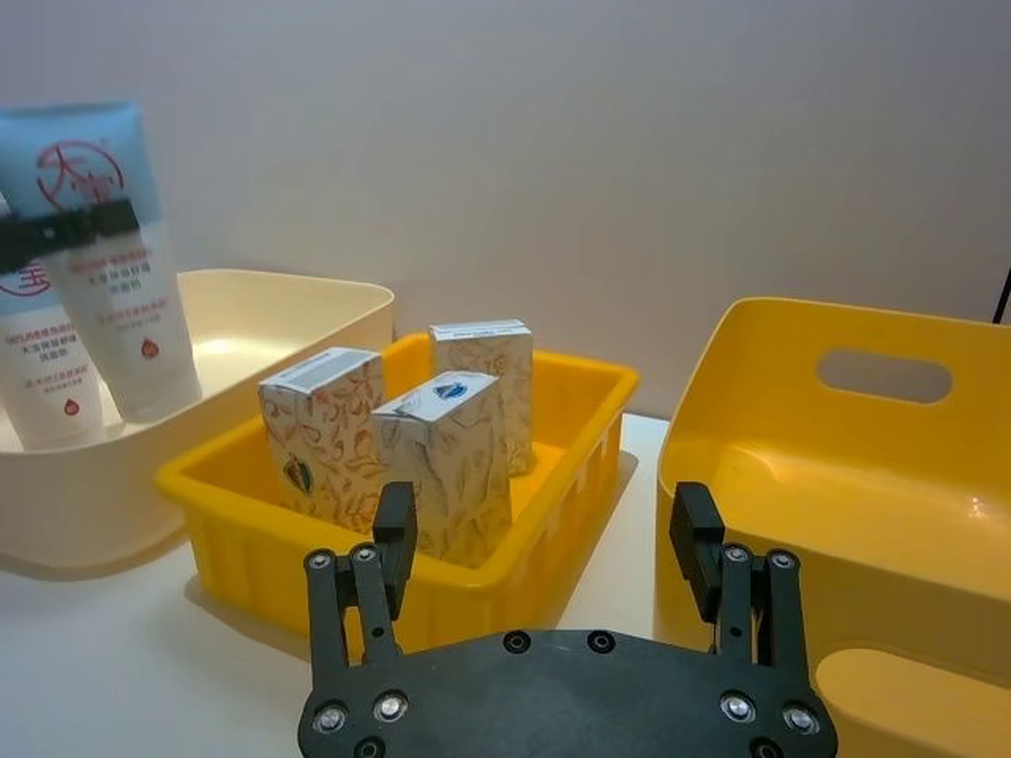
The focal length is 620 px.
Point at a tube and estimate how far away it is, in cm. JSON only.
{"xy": [68, 157], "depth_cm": 31.3}
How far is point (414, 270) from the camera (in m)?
0.565
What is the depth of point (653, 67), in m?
0.429
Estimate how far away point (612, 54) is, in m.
0.436
